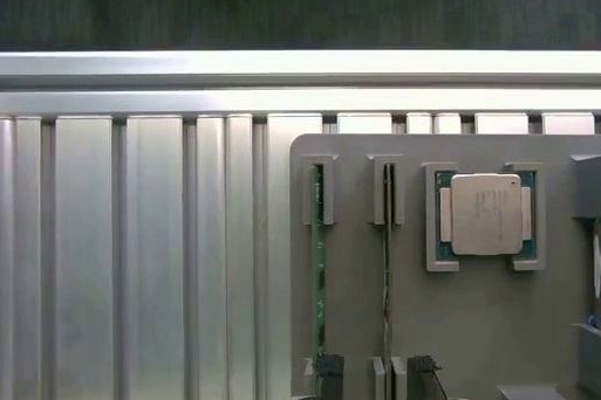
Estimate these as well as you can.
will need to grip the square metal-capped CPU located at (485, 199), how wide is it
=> 3.8 cm.
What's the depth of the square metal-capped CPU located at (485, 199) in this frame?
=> 24.4 cm.
